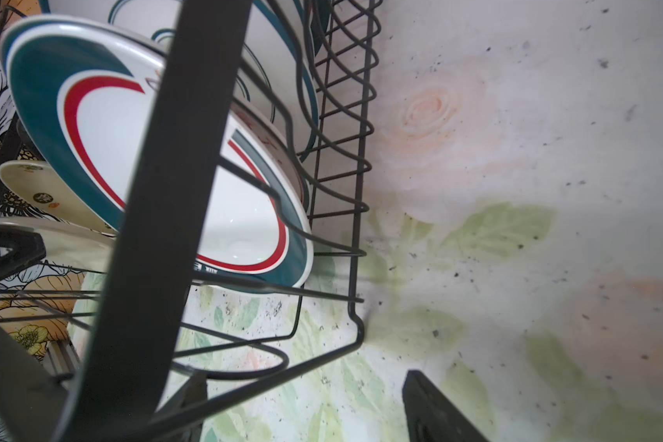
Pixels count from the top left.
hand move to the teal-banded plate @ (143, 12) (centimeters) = 10.1 left / 13.2 up / 14.9 forward
